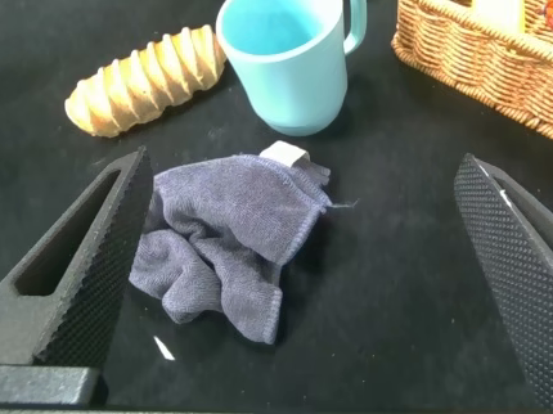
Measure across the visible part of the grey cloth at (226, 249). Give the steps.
True span ≈ 9.7 cm
Edge pixels: (211, 309), (251, 156)
Apparent span = sqrt((251 - 211)^2 + (309 - 156)^2) = 158 px
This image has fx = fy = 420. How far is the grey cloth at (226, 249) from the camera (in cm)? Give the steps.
Distance from the camera = focal length * true span / apparent span = 420 * 9.7 / 158 = 25.8 cm
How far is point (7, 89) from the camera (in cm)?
43.6
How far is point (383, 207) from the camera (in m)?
0.28
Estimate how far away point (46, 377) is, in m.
0.06
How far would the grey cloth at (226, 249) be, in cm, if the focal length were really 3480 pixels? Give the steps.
Distance from the camera = focal length * true span / apparent span = 3480 * 9.7 / 158 = 213.6 cm
